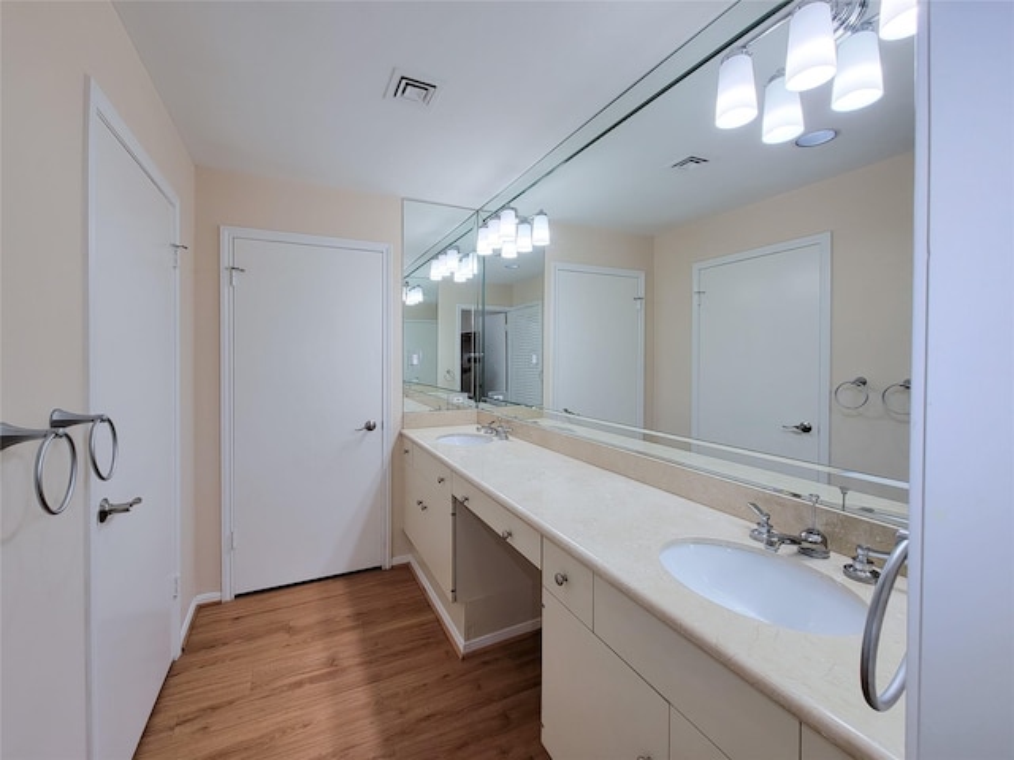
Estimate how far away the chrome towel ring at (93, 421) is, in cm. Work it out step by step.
Opposite edges: (52, 410), (113, 475)
Physical span ≈ 20.1 cm
Span in pixels = √((113 − 52)² + (475 − 410)²) = 89 px
Focal length ≈ 430 px
Distance = focal length × physical span / span in pixels = 430 × 20.1 / 89 = 97.1 cm
